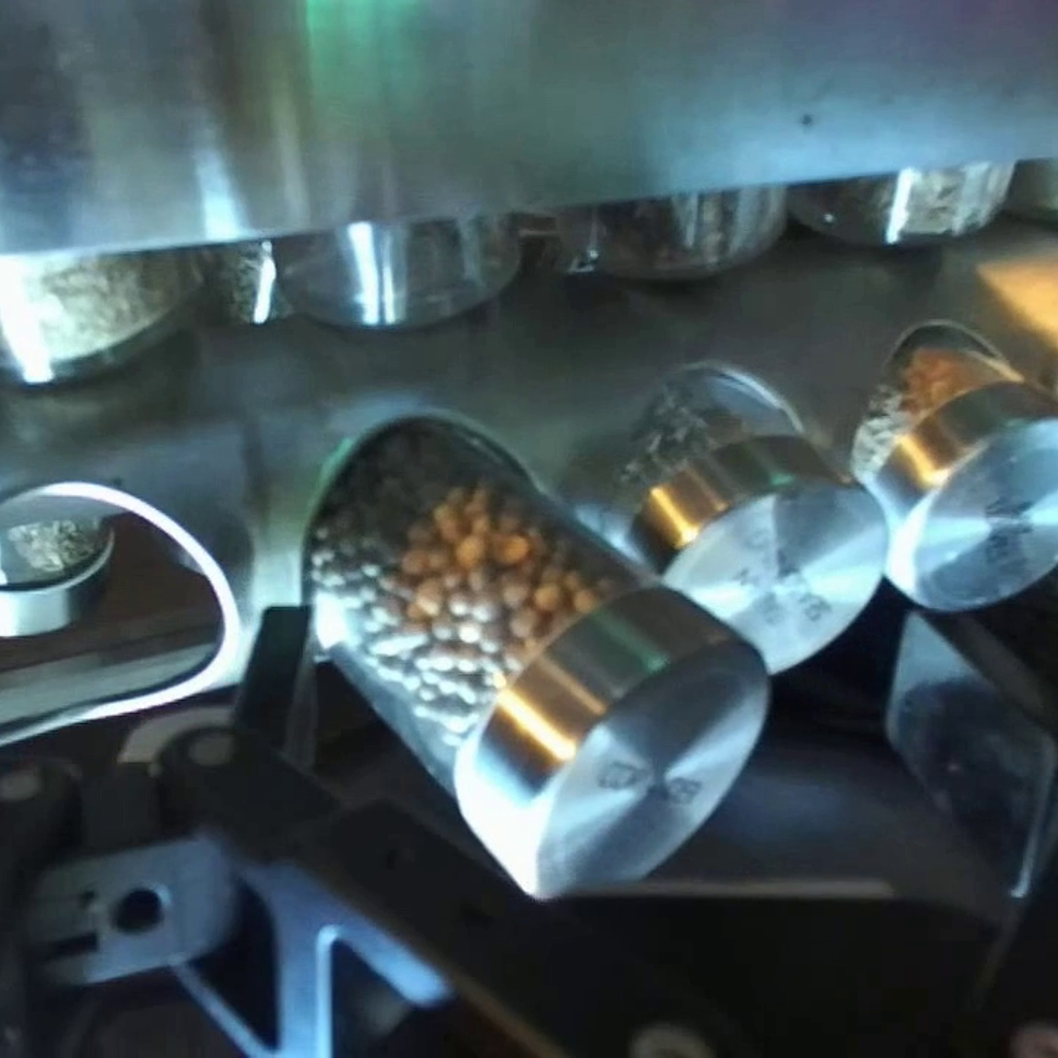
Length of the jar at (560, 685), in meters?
0.07 m
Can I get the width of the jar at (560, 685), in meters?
0.04 m
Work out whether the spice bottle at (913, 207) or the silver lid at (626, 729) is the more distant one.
the spice bottle
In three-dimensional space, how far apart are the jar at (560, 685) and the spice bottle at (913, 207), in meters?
0.11 m
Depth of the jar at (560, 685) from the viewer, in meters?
0.13 m
